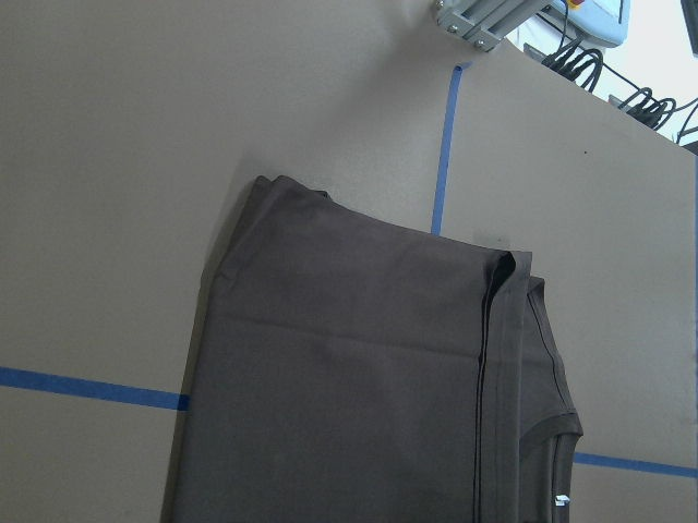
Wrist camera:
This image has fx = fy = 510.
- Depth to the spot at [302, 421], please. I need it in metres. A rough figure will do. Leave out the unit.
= 0.36
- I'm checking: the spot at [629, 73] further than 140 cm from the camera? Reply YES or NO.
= NO
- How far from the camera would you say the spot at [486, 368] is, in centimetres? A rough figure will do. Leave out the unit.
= 45
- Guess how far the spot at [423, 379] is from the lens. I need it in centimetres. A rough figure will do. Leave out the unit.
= 42
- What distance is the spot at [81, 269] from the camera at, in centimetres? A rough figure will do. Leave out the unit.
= 31
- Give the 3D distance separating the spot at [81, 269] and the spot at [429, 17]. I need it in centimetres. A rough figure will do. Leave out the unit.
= 38
